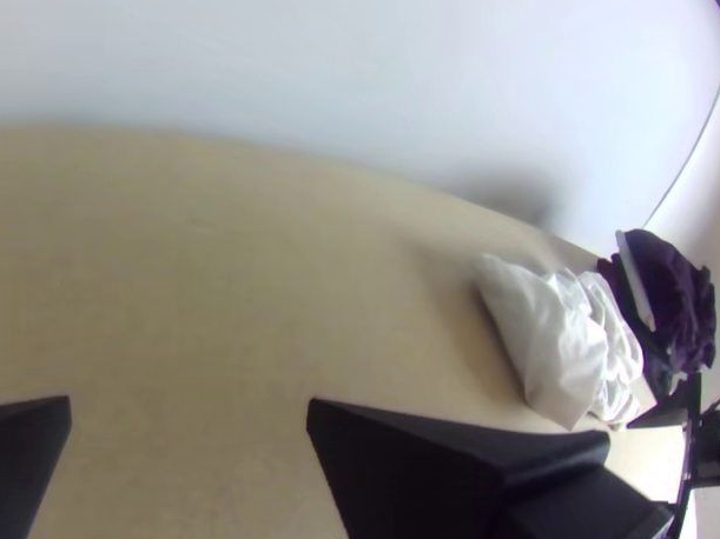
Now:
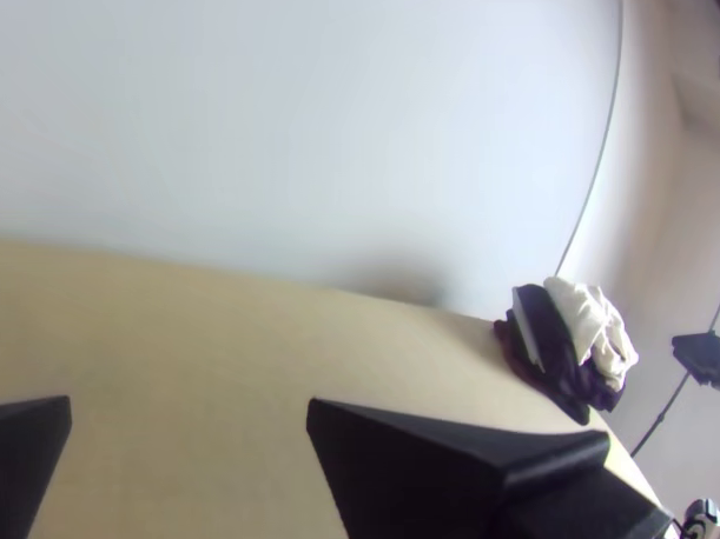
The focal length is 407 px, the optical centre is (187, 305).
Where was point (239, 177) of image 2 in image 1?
[345, 44]
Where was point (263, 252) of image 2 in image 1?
[367, 136]
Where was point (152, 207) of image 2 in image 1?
[232, 75]
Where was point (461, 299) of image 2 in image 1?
[567, 221]
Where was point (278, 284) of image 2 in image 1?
[391, 184]
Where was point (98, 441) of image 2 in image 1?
[175, 457]
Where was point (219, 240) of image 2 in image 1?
[316, 118]
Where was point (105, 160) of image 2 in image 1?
[169, 18]
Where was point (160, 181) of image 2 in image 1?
[243, 44]
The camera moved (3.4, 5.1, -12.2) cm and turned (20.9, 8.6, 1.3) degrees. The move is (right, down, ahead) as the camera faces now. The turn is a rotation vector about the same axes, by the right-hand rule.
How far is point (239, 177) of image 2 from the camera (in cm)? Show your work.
Match in image 1: (345, 44)
Lens distortion: too large to triangulate
Estimated depth ≈ 62.8 cm
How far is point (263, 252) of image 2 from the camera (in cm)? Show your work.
Match in image 1: (367, 136)
Lens distortion: too large to triangulate
Estimated depth ≈ 71.0 cm
